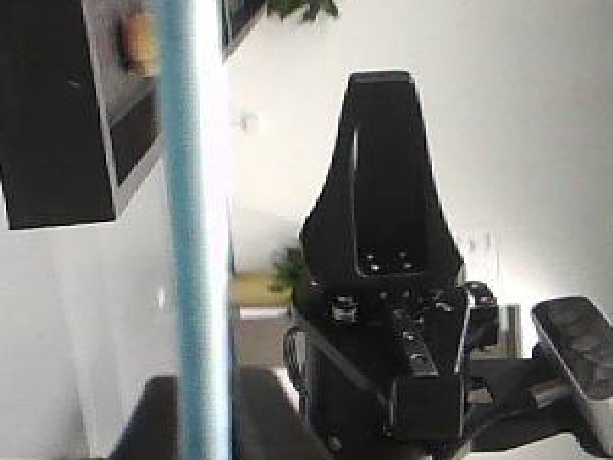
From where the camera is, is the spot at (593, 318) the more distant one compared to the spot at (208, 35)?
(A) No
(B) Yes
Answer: B
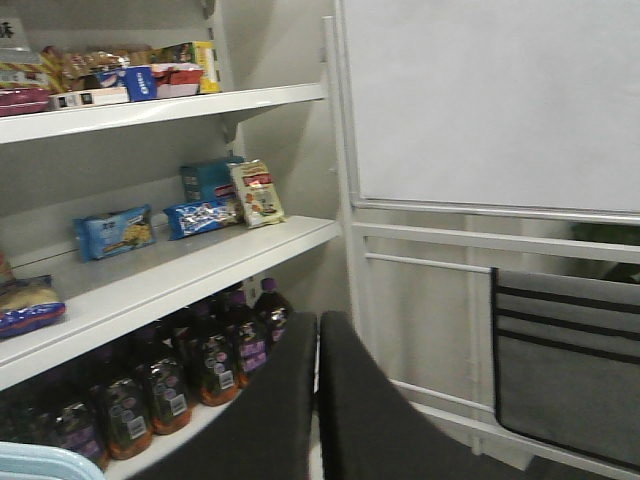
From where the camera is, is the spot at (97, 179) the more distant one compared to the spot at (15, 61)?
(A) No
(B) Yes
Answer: B
